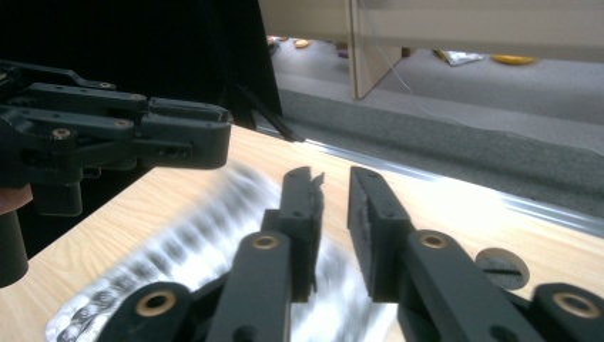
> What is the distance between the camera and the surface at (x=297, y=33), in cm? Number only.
169.9
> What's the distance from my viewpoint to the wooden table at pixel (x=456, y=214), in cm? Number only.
38.0
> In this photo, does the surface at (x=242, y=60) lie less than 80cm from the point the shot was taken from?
No.
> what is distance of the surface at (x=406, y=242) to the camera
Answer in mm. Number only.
72
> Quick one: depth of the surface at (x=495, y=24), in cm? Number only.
117.4
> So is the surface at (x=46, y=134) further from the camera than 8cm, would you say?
Yes.
